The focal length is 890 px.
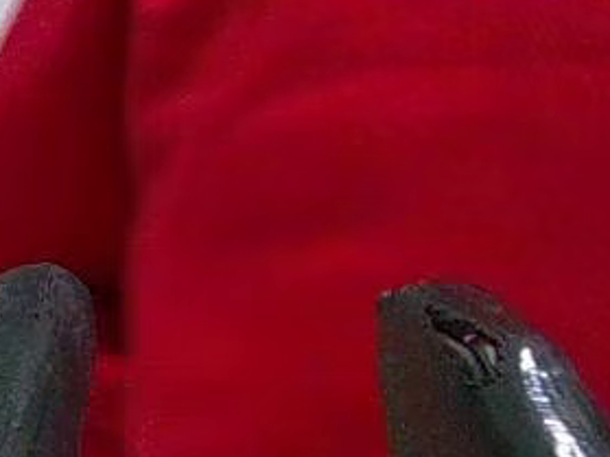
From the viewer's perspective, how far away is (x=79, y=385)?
83 millimetres

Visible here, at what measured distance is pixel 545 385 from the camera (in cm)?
7.4

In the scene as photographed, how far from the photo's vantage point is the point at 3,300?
8.2 cm

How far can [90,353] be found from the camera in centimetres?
9.3

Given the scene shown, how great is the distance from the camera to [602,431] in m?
0.071

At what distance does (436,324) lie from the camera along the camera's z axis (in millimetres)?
85

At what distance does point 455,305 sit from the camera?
0.088 meters
